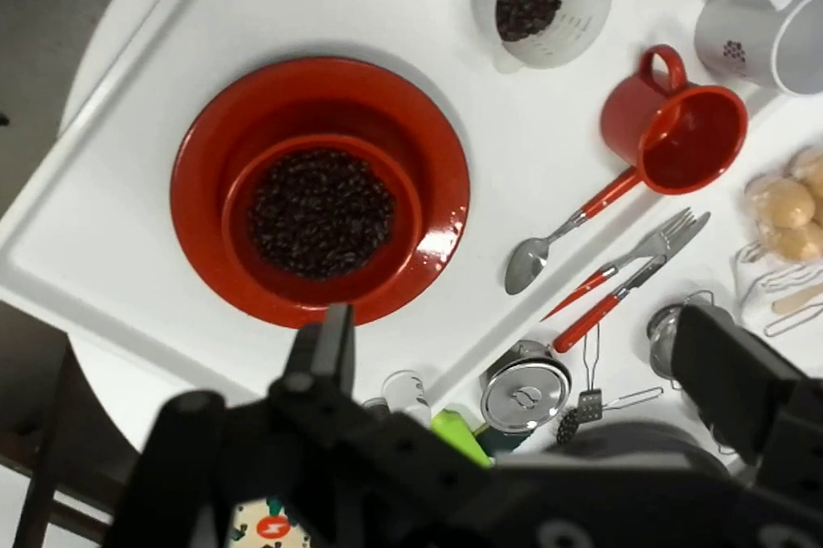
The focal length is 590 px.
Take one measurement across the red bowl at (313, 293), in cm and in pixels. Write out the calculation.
True span: about 16.8 cm
Opposite edges: (222, 234), (421, 206)
Apparent span = sqrt((421 - 222)^2 + (234 - 206)^2) = 201 px
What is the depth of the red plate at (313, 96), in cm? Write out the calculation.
True span: about 26.2 cm
Opposite edges: (170, 201), (468, 182)
Apparent span = sqrt((468 - 170)^2 + (201 - 182)^2) = 299 px
Depth = focal length * true span / apparent span = 590 * 26.2 / 299 = 51.7 cm
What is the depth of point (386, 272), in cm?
55.4
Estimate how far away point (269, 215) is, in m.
0.521
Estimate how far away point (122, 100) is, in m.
0.472
